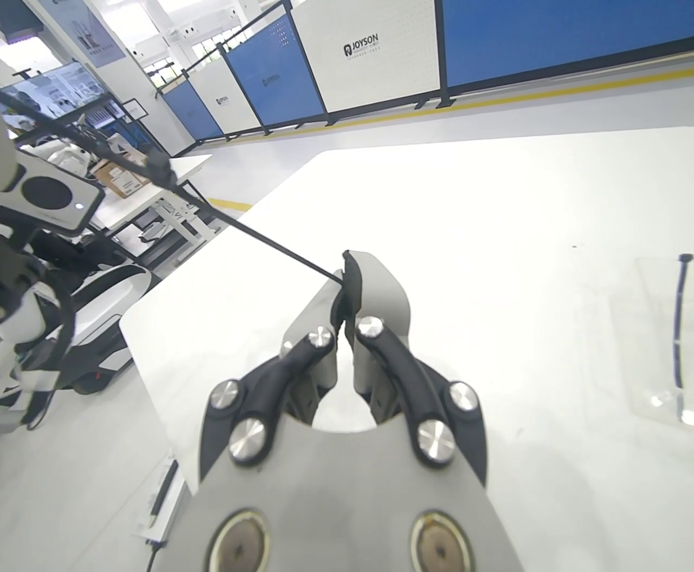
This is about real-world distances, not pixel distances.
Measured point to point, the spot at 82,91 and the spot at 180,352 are 4.57 m apart.
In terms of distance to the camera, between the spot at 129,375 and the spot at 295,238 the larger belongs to the spot at 129,375.
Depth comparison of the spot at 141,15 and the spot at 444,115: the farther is the spot at 141,15.
